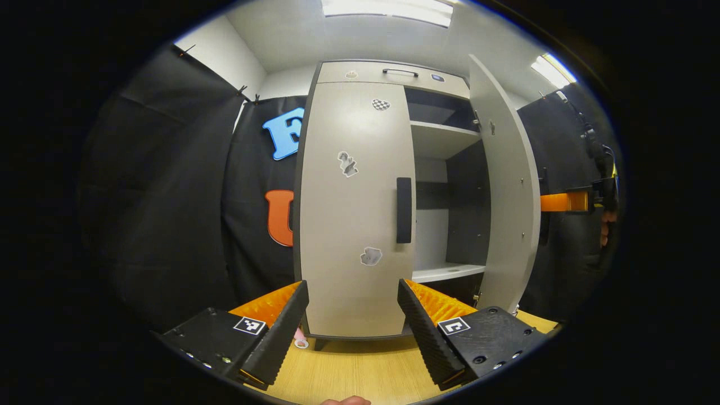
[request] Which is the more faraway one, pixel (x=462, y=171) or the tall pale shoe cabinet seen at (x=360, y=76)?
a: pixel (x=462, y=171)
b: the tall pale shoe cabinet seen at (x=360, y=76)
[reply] a: pixel (x=462, y=171)
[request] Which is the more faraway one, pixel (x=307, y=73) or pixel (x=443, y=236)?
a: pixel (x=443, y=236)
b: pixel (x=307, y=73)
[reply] b: pixel (x=307, y=73)
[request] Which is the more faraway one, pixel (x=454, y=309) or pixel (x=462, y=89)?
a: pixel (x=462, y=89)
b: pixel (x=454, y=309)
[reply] a: pixel (x=462, y=89)
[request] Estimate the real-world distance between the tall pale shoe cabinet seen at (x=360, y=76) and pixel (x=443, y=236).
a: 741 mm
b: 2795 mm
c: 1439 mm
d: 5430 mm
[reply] a: 741 mm
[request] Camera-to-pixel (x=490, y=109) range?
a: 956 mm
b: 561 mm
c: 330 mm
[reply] c: 330 mm
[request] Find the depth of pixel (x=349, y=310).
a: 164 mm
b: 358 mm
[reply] b: 358 mm
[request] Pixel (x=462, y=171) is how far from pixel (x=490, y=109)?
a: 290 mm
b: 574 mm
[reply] a: 290 mm
